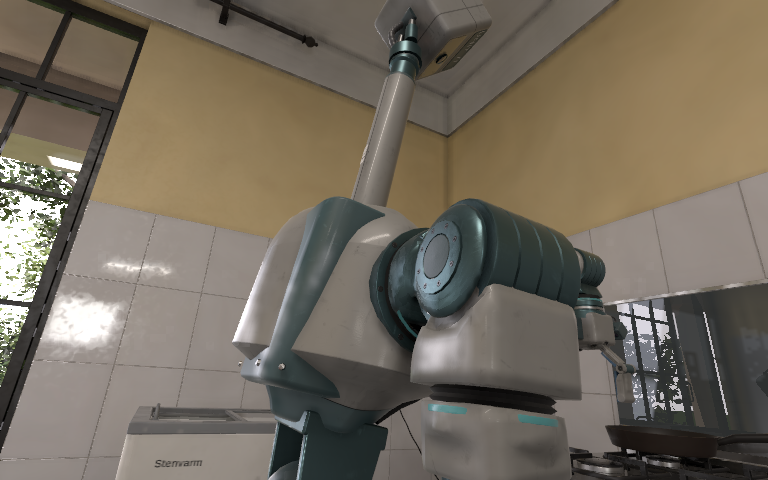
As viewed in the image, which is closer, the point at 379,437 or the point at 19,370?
the point at 379,437

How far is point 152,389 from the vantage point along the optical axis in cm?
155.2

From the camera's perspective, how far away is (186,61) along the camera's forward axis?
2004 millimetres

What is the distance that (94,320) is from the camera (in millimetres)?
1524

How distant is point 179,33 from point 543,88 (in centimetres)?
191.9

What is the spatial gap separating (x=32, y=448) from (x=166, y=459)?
0.713 meters

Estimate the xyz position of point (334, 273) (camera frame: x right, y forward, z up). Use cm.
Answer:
(-4.9, 38.5, -3.3)

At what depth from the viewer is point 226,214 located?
1887 millimetres

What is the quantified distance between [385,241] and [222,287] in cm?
158.8

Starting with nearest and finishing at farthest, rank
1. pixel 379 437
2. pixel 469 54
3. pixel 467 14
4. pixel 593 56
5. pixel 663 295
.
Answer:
pixel 379 437 < pixel 467 14 < pixel 663 295 < pixel 593 56 < pixel 469 54

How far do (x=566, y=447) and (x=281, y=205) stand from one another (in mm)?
1927

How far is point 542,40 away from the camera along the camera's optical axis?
2.087m

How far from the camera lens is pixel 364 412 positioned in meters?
0.389

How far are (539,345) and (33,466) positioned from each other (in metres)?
1.834

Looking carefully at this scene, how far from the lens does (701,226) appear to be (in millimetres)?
1262

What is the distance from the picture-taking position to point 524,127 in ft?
6.905

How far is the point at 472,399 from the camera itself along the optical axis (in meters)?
0.241

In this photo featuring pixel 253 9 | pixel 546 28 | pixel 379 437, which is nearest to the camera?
pixel 379 437

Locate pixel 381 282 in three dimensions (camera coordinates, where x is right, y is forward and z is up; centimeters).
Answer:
(-0.2, 35.6, -3.9)

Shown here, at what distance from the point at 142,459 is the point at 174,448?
0.243ft

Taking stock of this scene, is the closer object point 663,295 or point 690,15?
point 663,295

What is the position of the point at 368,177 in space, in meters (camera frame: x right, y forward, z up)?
(-0.022, 0.543, 0.087)

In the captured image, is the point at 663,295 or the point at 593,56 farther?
the point at 593,56
